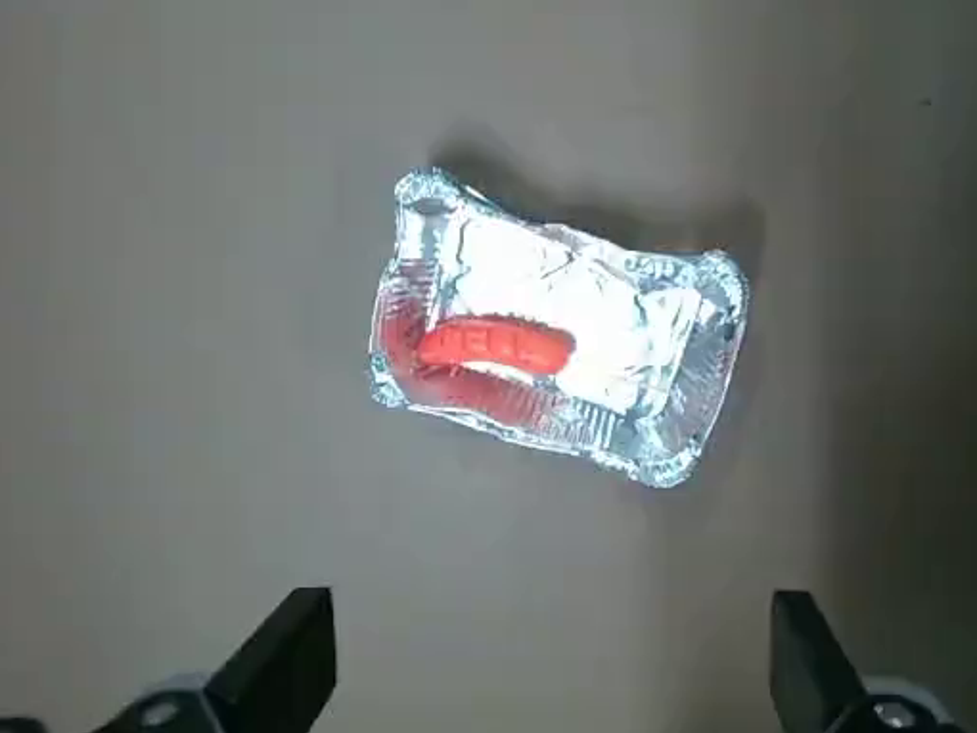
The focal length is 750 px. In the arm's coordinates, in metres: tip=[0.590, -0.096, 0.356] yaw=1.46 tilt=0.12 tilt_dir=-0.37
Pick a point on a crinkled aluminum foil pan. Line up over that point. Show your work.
Crinkled aluminum foil pan: at (631, 305)
Spot straight below the gripper: (608, 314)
Gap right in the picture ≈ 0.014 m
Gap up in the picture ≈ 0.008 m
Picture right, in the arm's axes = (cos(yaw), sin(yaw)) = (cos(1.46), sin(1.46)) = (0.111, 0.994)
Picture up, in the arm's axes = (-sin(yaw), cos(yaw)) = (-0.994, 0.111)
Move = gap right × picture right + gap up × picture up = 0.014 × (0.111, 0.994) + 0.008 × (-0.994, 0.111) = (-0.006, 0.015) m
Goal = tip + move = (0.590, -0.096) + (-0.006, 0.015) = (0.584, -0.081) m
Length of the move = √((-0.006)² + 0.015²) = 0.016 m
Lined up before the move (within 0.02 m)? 0.016 < 0.02, so yes
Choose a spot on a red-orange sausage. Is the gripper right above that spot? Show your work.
Red-orange sausage: at (485, 347)
Spot straight below the gripper: (608, 314)
Gap right in the picture ≈ -0.082 m
Gap up in the picture ≈ -0.023 m
Picture right, in the arm's axes = (cos(yaw), sin(yaw)) = (cos(1.46), sin(1.46)) = (0.111, 0.994)
Picture up, in the arm's axes = (-sin(yaw), cos(yaw)) = (-0.994, 0.111)
Move = gap right × picture right + gap up × picture up = -0.082 × (0.111, 0.994) + (-0.023) × (-0.994, 0.111) = (0.014, -0.084) m
Goal = tip + move = (0.590, -0.096) + (0.014, -0.084) = (0.604, -0.180) m
Length of the move = √(0.014² + (-0.084)²) = 0.085 m
Lined up (within 0.02 m)? 0.085 ≥ 0.02, so no
